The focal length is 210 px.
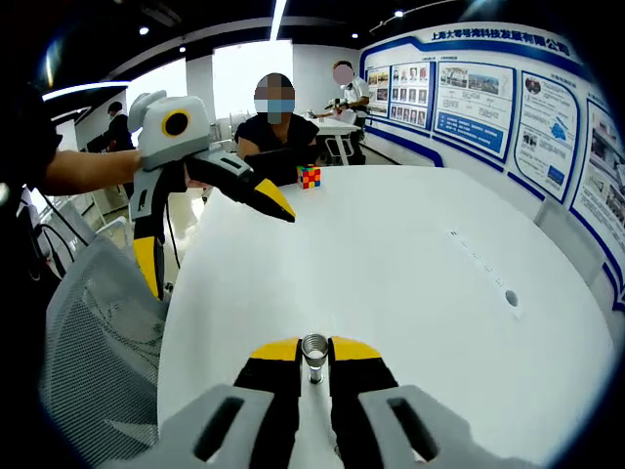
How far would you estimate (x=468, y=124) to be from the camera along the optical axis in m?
1.56

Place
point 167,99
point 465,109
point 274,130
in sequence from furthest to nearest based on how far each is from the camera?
point 465,109 → point 274,130 → point 167,99

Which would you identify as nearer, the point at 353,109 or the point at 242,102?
the point at 353,109

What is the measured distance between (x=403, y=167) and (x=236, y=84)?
424.9cm

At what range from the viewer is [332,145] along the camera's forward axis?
2.20 meters

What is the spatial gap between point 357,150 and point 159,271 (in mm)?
2600

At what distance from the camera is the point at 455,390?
6.22 inches

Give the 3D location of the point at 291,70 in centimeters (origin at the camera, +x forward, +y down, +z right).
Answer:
(318.6, -355.9, -51.3)

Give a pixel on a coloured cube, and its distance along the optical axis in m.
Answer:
(310, 176), 0.568 m

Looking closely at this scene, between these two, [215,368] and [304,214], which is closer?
[215,368]

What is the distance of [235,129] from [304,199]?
13.931ft

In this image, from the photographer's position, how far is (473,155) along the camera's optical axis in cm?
165.9

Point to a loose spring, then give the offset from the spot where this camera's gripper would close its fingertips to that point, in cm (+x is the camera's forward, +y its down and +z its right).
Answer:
[314,350], offset (-1.6, 0.2, -0.5)

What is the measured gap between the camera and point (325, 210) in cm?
48.3

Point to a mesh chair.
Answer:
(99, 333)

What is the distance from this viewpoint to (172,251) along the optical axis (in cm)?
153.4

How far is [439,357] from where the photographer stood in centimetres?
20.0

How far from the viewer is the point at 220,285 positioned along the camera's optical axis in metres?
0.30

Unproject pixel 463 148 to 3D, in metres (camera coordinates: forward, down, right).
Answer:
(1.763, -1.088, 1.712)

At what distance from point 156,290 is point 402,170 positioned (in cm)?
85.8
